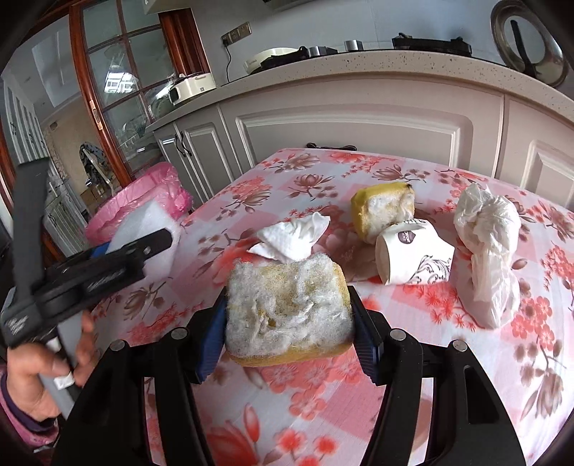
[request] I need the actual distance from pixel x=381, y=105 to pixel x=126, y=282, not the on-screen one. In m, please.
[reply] Pixel x=381, y=105 and pixel x=126, y=282 sit about 0.454 m from each other.
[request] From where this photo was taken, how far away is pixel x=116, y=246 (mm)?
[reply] From the viewpoint of this photo, pixel x=116, y=246 is 162 mm away.
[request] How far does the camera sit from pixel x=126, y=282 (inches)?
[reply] The distance between the lens and pixel x=126, y=282 is 4.6 in.
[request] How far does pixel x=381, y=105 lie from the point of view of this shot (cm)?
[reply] Pixel x=381, y=105 is at a depth of 33.7 cm.
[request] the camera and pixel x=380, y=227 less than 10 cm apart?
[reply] no
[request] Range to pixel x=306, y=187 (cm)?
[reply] The distance between the lens and pixel x=306, y=187 is 34.4 cm.
